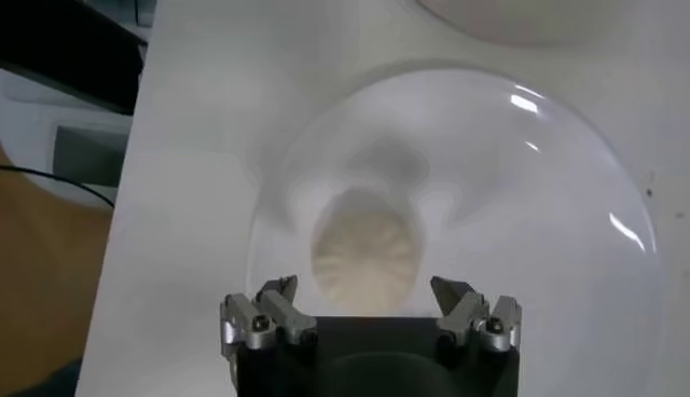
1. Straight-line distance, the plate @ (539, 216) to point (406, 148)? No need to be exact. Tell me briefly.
roughly 12 centimeters
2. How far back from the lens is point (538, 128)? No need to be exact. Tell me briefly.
Around 29 centimeters.
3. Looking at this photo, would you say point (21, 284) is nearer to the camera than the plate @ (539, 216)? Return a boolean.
false
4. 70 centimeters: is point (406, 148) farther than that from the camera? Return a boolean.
false
